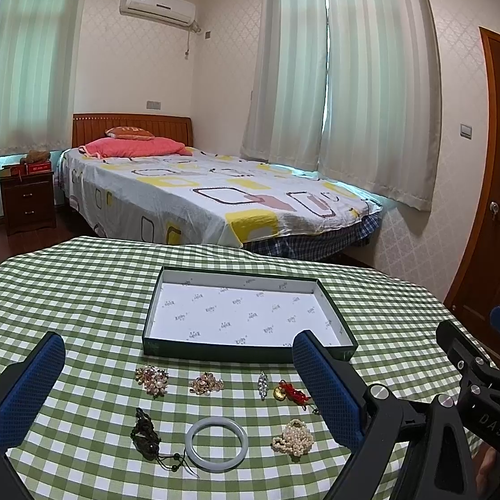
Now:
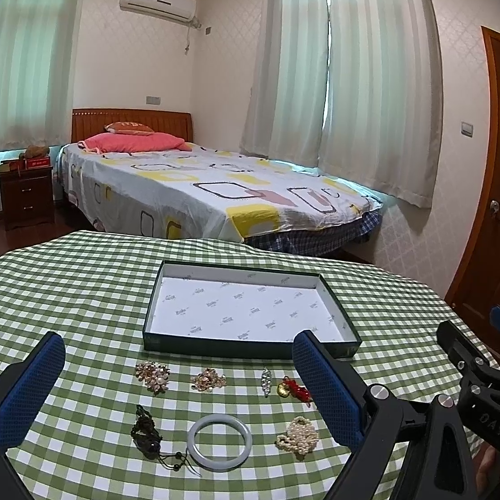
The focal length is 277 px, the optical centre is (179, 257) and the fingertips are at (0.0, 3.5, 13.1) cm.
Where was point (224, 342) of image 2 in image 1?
[222, 347]
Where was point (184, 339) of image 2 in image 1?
[183, 344]
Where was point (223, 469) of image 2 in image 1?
[220, 470]
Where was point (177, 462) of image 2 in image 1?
[175, 463]
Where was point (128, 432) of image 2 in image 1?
[127, 434]
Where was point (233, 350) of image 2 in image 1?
[230, 355]
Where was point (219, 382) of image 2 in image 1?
[217, 386]
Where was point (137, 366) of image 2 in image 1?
[137, 370]
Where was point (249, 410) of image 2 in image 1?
[245, 413]
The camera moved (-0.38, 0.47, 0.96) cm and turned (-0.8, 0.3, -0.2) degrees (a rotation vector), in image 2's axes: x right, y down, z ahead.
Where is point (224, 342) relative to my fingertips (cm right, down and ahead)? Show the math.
In image 1: (222, 347)
Lens distortion: small
Without the rotation = (222, 347) rotated by (0.8, -0.3, 0.2) degrees = (220, 343)
Shift in x = 220 - 224 = -4 px, too small to triangulate
Depth by eye ≈ 34.5 cm
Right of the camera ≈ 5.9 cm
Down from the camera ≈ 11.1 cm
Offset = (right, down, depth) - fingertips = (5.9, 11.1, 34.5) - (0.0, 3.5, 13.1) = (5.9, 7.6, 21.4) cm
Would the fingertips close on that exact spot? no
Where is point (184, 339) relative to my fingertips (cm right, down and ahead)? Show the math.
In image 1: (183, 344)
Lens distortion: small
Without the rotation = (183, 344) rotated by (0.8, -0.3, 0.2) degrees = (181, 340)
Shift in x = 181 - 184 = -3 px, too small to triangulate
Depth by eye ≈ 34.8 cm
Right of the camera ≈ 0.6 cm
Down from the camera ≈ 10.7 cm
Offset = (right, down, depth) - fingertips = (0.6, 10.7, 34.8) - (0.0, 3.5, 13.1) = (0.6, 7.2, 21.7) cm
Would the fingertips close on that exact spot? no
